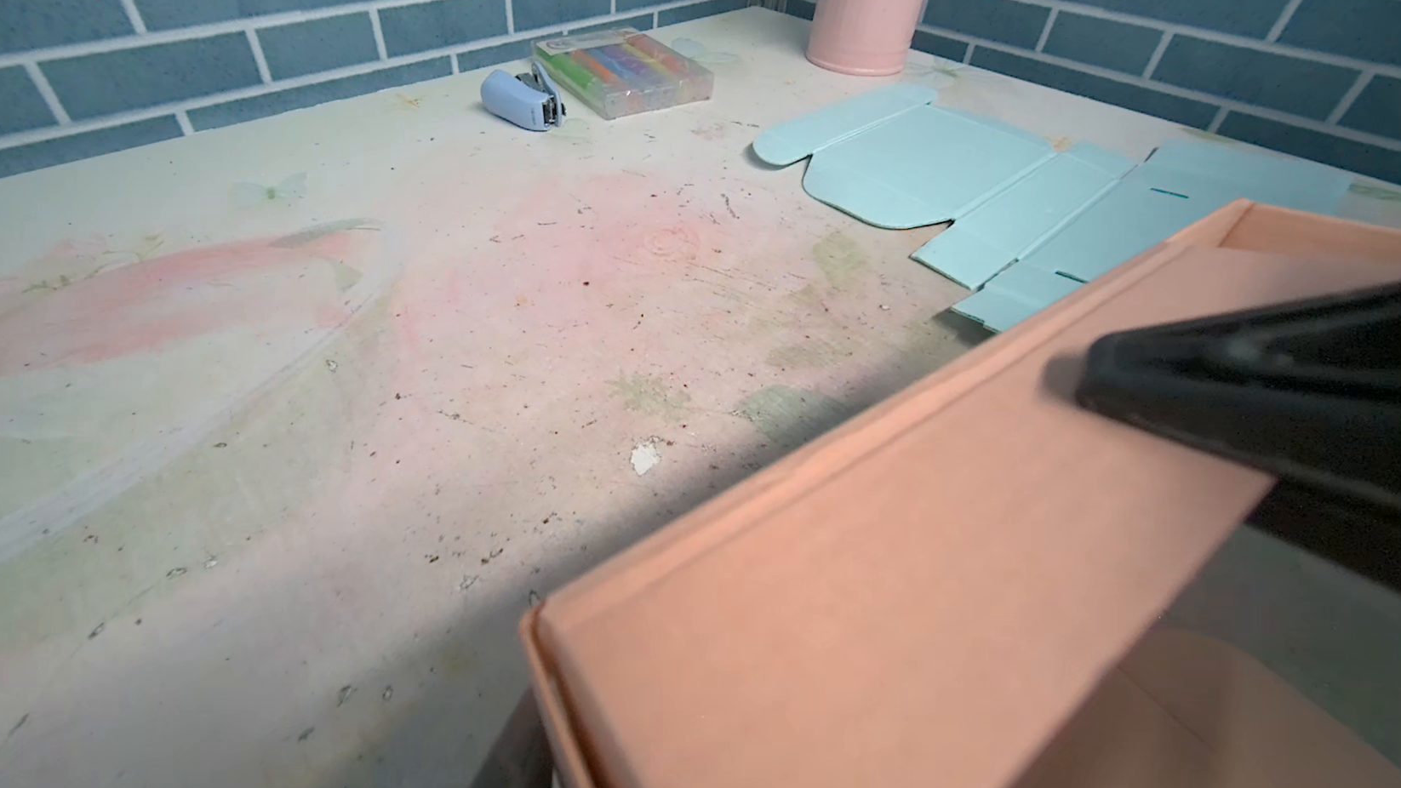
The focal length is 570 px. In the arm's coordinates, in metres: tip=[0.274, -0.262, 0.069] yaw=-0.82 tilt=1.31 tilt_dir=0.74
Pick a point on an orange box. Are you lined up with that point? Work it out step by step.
Orange box: pixel (830, 658)
Going straight down, the gripper lands at: (635, 707)
Gap right in the picture: about 0.018 m
Gap up in the picture: about -0.011 m (as if seen from straight overhead; perspective puts the point's pixel above the landing spot)
Picture right, in the arm's axes = (cos(yaw), sin(yaw)) = (cos(-0.82), sin(-0.82)) = (0.682, -0.731)
Picture up, in the arm's axes = (-sin(yaw), cos(yaw)) = (0.731, 0.682)
Move = gap right * picture right + gap up * picture up = 0.018 * (0.682, -0.731) + (-0.011) * (0.731, 0.682) = (0.004, -0.021) m
Goal = tip + move = (0.274, -0.262) + (0.004, -0.021) = (0.278, -0.283) m
Distance to move = sqrt(0.004^2 + (-0.021)^2) = 0.021 m
Lined up (within 0.02 m)? 0.021 >= 0.02, so no
